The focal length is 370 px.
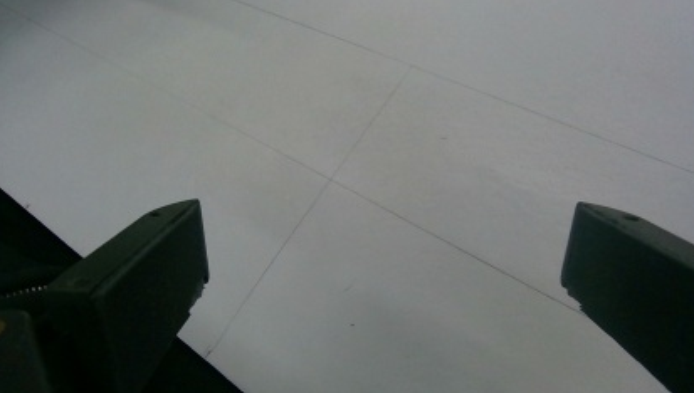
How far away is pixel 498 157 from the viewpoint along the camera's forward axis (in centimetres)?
19.8

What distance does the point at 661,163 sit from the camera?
0.185 metres

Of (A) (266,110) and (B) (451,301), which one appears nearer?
(B) (451,301)

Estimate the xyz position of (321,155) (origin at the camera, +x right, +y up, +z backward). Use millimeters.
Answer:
(-15, 24, -213)

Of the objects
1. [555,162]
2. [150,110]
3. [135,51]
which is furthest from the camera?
[135,51]

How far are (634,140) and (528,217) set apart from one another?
0.074m

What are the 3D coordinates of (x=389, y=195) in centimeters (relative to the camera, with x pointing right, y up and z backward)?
(2.3, 0.0, -19.7)

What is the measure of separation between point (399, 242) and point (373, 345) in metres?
0.050

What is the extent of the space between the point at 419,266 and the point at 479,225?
0.122 feet

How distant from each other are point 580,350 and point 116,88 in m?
0.315

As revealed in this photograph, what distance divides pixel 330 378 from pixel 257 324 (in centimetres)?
4.3

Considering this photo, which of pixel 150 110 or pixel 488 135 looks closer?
pixel 488 135

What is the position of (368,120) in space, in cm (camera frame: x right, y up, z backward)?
(1.3, 4.6, -21.9)

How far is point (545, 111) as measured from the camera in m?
0.206

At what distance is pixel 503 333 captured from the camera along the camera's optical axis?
6.42 inches

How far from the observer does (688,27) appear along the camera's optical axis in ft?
0.709

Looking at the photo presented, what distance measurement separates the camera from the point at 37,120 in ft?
0.827

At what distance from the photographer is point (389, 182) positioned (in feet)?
0.658

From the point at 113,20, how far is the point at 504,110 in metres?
0.300

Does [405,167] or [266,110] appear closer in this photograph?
[405,167]

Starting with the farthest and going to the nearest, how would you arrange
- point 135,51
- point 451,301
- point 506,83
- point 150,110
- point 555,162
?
point 135,51 → point 150,110 → point 506,83 → point 555,162 → point 451,301

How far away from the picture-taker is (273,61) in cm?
24.8

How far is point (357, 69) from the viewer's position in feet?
0.773
